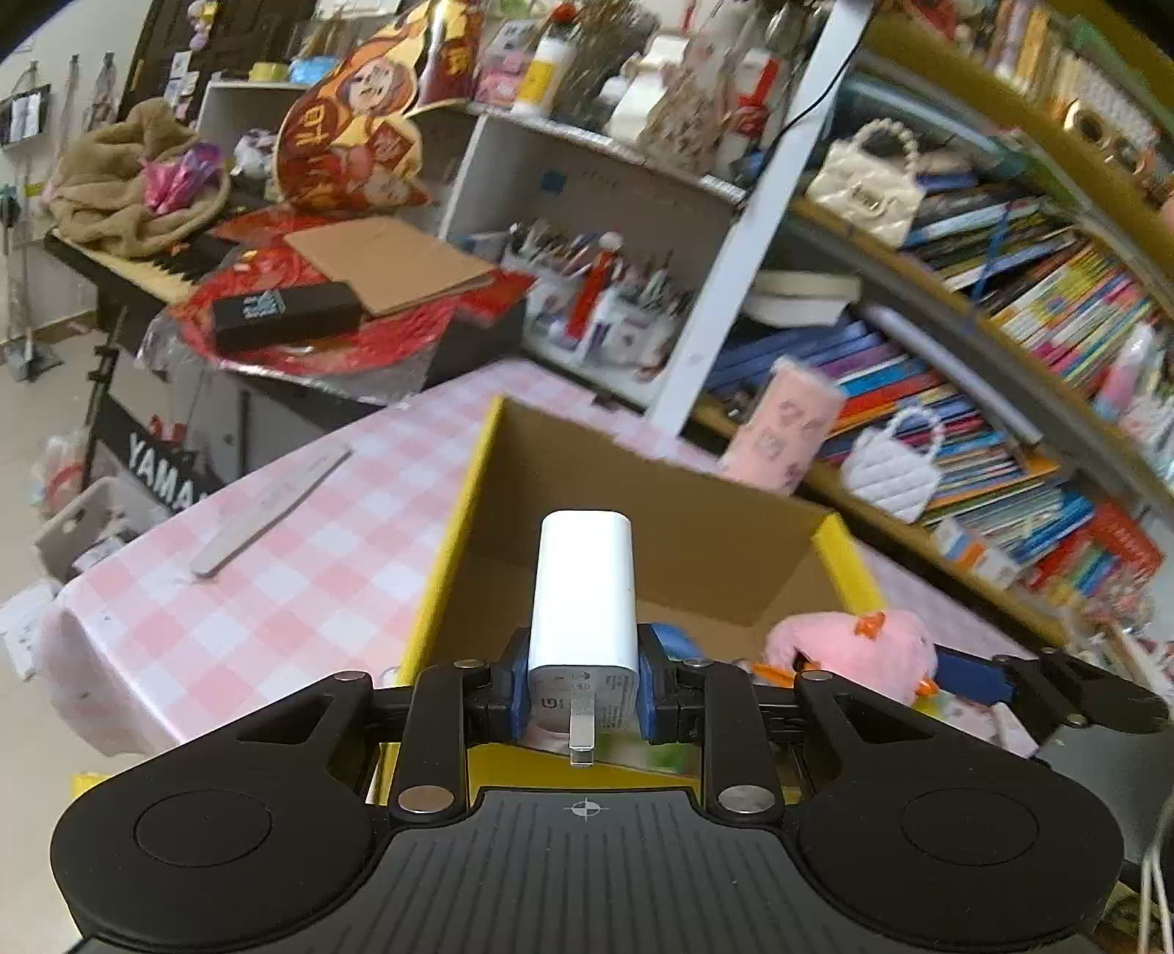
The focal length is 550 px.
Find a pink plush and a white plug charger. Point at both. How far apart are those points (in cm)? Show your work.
Pink plush: pixel (886, 654), depth ≈ 18.4 cm
White plug charger: pixel (585, 660), depth ≈ 11.6 cm
Difference across the image ≈ 11.8 cm
Depth difference = 18.4 - 11.6 = 6.8 cm
Straight-line distance = √(difference across the image² + depth difference²) = √(11.8² + 6.8²) = 13.6 cm
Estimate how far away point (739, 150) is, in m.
0.588
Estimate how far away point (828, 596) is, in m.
0.341
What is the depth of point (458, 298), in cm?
62.2
